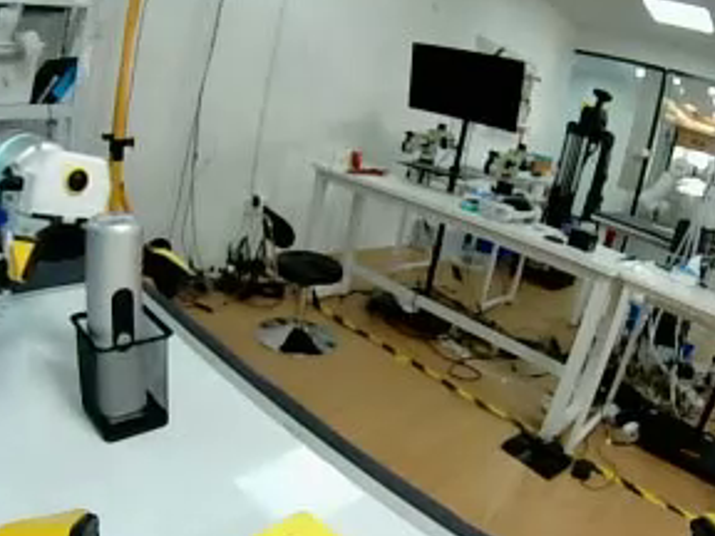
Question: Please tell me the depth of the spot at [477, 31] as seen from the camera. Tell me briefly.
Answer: Maybe 4.05 m.

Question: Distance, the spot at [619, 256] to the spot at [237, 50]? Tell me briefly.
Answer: It's about 2.21 m.

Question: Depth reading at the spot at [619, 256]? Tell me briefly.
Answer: Roughly 1.84 m from the viewpoint.

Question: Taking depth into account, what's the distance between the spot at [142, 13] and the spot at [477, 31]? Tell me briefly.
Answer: roughly 2.86 m

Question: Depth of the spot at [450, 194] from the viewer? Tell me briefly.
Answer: 2.45 m, roughly.

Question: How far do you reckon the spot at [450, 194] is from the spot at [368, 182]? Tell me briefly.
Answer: Approximately 0.39 m.

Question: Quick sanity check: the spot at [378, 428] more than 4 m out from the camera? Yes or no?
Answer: no

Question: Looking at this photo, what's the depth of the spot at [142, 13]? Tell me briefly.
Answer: It's about 2.23 m away.

